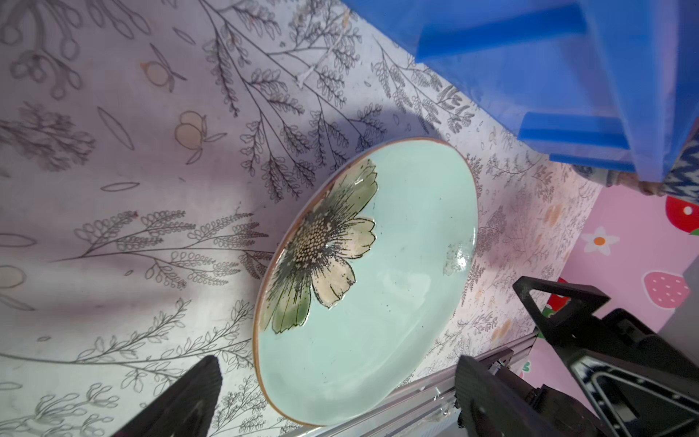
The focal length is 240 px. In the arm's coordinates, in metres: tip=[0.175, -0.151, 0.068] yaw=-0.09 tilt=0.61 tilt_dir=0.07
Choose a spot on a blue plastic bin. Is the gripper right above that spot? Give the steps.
Blue plastic bin: pixel (510, 43)
Spot straight below the gripper: (285, 301)
Error right in the picture ≈ 0.076 m
Error up in the picture ≈ 0.109 m
Picture right, in the arm's axes = (cos(yaw), sin(yaw)) = (cos(-0.09), sin(-0.09)) = (0.996, -0.090)
Picture up, in the arm's axes = (-sin(yaw), cos(yaw)) = (0.090, 0.996)
Move = error right × picture right + error up × picture up = 0.076 × (0.996, -0.090) + 0.109 × (0.090, 0.996) = (0.086, 0.102) m
Goal = tip + move = (0.175, -0.151) + (0.086, 0.102) = (0.261, -0.049) m
Distance to move = √(0.086² + 0.102²) = 0.133 m
Lined up (within 0.02 m)? 0.133 ≥ 0.02, so no
